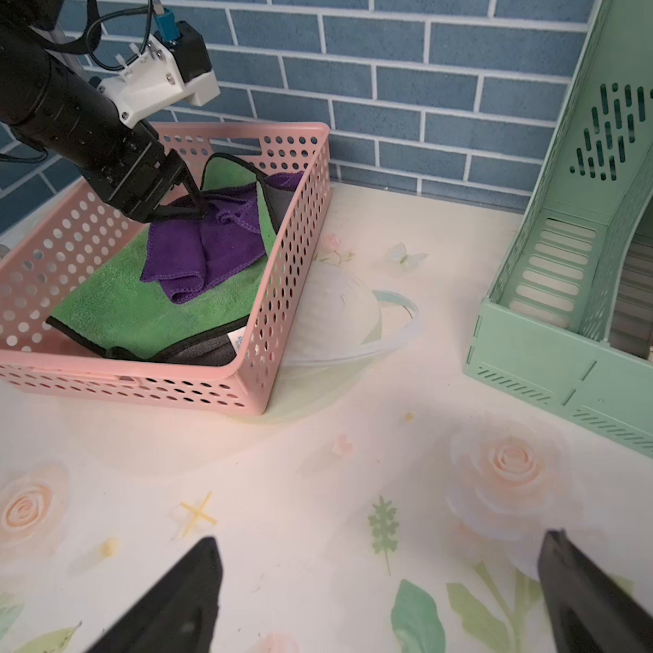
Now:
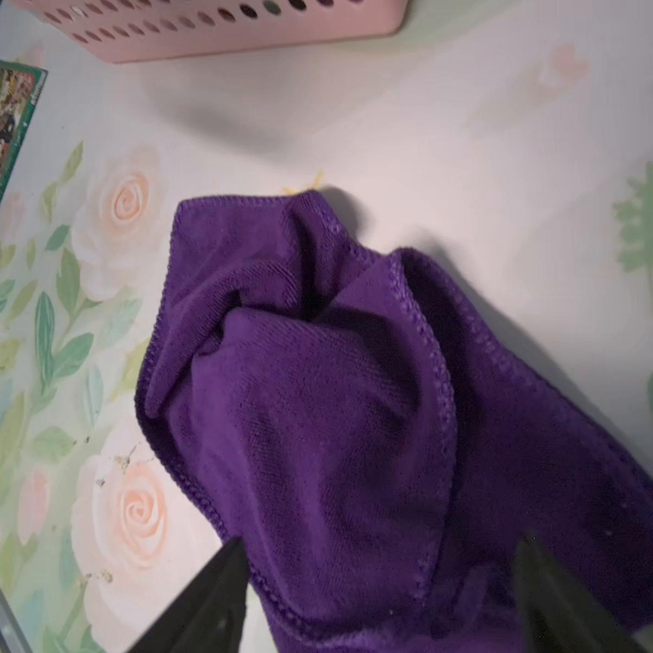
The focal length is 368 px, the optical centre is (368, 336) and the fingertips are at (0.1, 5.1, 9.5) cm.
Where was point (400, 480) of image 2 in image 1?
out of view
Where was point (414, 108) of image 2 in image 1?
[269, 457]
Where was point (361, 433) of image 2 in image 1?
out of view
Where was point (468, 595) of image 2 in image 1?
out of view
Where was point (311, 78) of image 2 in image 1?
[202, 433]
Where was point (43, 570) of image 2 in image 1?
out of view
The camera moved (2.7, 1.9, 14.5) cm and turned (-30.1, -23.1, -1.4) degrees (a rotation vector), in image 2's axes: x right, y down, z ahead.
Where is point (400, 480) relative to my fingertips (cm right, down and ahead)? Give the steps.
In image 1: out of view, so can't triangulate
Estimated depth ≈ 12.3 cm
Right of the camera ≈ 1.1 cm
Down from the camera ≈ 4.5 cm
From the fingertips = (right, down, depth) − fingertips = (1.1, 4.5, 12.3) − (0.1, 5.1, 9.5) = (1.0, -0.6, 2.8) cm
Would closing now pinch that exact spot? no
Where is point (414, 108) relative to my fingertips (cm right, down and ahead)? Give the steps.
In image 1: (269, 457)
Lens distortion: small, but non-square pixels can throw off triangulation
Estimated depth ≈ 16.0 cm
Right of the camera ≈ 2.0 cm
Down from the camera ≈ -9.3 cm
From the fingertips = (right, down, depth) − fingertips = (2.0, -9.3, 16.0) − (0.1, 5.1, 9.5) = (1.9, -14.4, 6.5) cm
Would closing now pinch that exact spot? no
